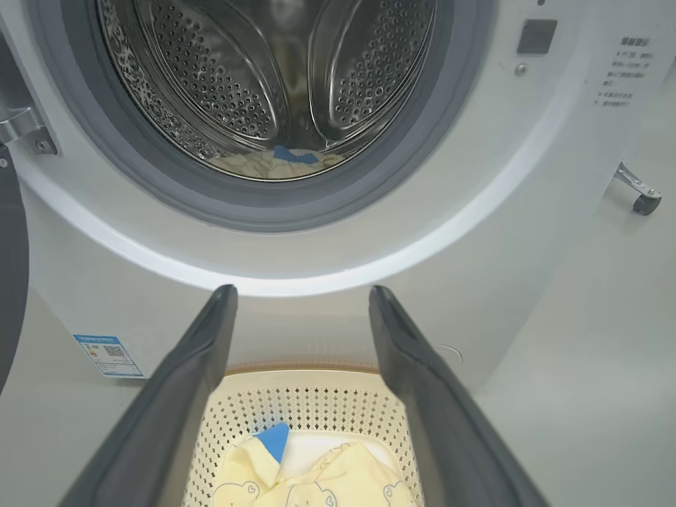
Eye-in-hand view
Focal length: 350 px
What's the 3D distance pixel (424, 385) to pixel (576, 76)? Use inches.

about 10.9 in

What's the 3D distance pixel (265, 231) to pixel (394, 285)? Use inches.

about 5.8 in

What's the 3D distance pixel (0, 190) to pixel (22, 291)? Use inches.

about 3.4 in

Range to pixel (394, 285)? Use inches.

about 14.9 in

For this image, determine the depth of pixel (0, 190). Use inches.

about 9.2 in

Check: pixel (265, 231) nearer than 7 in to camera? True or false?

false

